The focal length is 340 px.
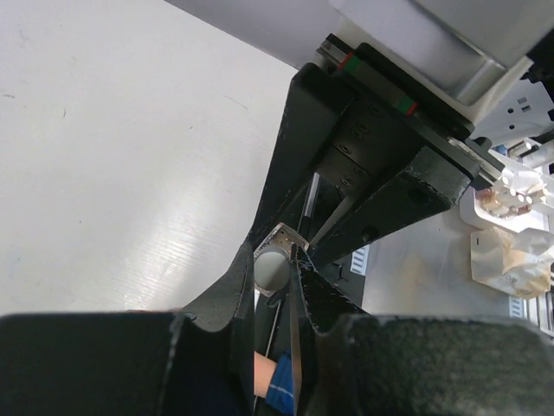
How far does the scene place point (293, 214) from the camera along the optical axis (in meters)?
0.549

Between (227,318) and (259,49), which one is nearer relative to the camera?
(227,318)

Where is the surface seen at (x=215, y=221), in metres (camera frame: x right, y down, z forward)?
(-0.094, 0.012, 0.502)

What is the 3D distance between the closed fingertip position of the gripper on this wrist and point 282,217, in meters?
0.027

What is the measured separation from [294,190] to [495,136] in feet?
1.142

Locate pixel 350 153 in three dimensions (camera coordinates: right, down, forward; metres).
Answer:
(0.033, -0.027, 0.156)

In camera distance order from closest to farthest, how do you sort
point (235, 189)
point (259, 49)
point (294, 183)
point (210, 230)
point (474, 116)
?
point (474, 116)
point (294, 183)
point (210, 230)
point (235, 189)
point (259, 49)

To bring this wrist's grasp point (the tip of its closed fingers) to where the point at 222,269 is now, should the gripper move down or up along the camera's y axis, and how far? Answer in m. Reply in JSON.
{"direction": "down", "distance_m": 0.063}

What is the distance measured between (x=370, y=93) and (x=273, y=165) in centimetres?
5.7

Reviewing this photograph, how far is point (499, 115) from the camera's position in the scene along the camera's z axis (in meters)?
0.386

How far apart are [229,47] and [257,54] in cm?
5.3

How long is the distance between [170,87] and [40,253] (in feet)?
1.016

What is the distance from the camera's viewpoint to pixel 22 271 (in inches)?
15.58

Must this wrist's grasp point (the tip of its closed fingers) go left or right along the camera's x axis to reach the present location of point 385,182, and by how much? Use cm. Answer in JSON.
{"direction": "right", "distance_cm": 4.3}

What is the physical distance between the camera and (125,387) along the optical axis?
0.100ft

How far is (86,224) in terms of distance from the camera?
437 mm

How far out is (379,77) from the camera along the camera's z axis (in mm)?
118

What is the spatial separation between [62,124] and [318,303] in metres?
0.513

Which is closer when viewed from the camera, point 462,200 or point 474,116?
point 474,116

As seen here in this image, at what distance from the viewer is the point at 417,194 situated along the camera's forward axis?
124 millimetres

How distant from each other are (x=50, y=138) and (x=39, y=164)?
0.134 feet

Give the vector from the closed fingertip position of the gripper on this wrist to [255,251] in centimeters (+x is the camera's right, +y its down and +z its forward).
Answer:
(-1.0, 0.3, 2.9)

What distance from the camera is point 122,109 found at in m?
0.505

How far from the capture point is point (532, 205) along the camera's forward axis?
0.725 metres

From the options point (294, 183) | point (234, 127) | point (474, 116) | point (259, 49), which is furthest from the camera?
point (259, 49)

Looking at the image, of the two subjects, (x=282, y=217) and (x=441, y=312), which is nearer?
(x=282, y=217)

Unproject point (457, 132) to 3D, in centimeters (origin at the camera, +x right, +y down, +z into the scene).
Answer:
(6.4, -2.9, 12.1)
